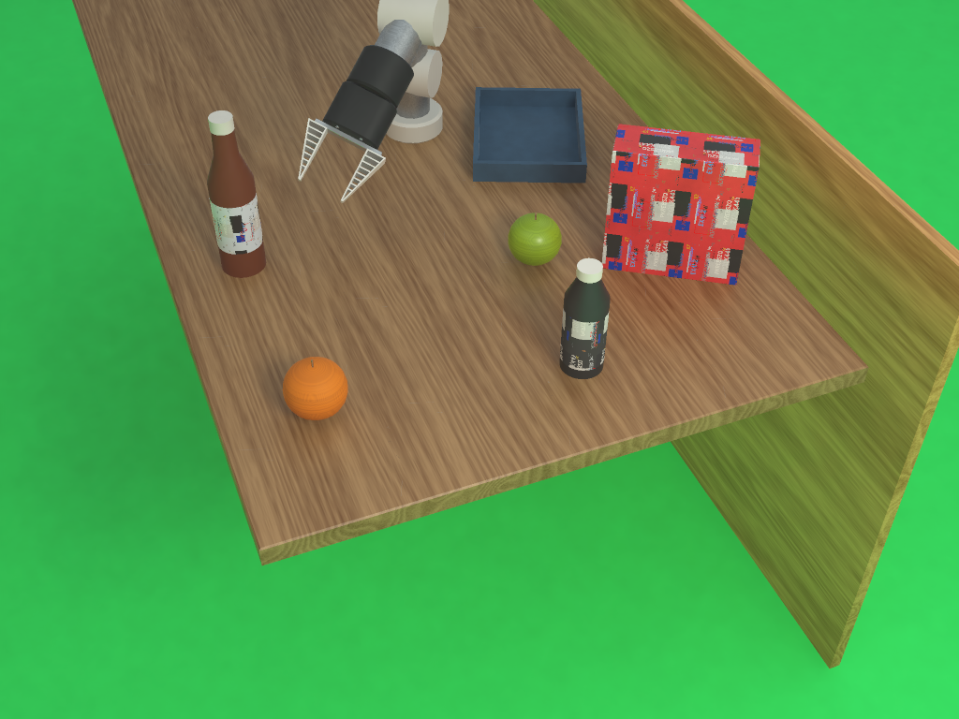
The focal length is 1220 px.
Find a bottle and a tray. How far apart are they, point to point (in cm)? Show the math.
Bottle: at (584, 322), depth: about 143.4 cm
Tray: at (529, 136), depth: about 188.6 cm
Gap across the image: about 30.5 cm
Depth gap = 188.6 - 143.4 = 45.2 cm
Total distance = sqrt(gap across the image^2 + depth gap^2) = sqrt(30.5^2 + 45.2^2) = 54.5 cm
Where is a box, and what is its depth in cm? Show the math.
Location: (679, 203)
Edge pixels: (671, 277), (689, 132)
Apparent size = sqrt((689 - 671)^2 + (277 - 132)^2) = 146 px
Actual size: about 19.9 cm
Distance = focal length * actual size / apparent size = 1220 * 19.9 / 146 = 166.3 cm
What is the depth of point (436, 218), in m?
1.735
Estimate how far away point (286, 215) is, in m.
1.738
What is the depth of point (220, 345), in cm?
153.8
